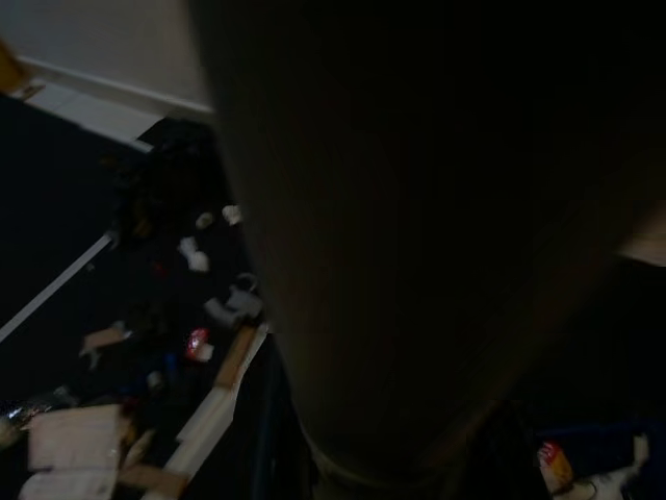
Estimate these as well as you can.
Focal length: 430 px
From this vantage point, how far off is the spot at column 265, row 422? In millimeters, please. Roughly 64 mm.
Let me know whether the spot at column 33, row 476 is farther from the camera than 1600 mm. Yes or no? no
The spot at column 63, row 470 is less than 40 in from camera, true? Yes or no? yes
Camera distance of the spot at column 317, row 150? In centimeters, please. Roughly 3.8 cm.
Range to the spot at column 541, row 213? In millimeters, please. Close to 38 mm.
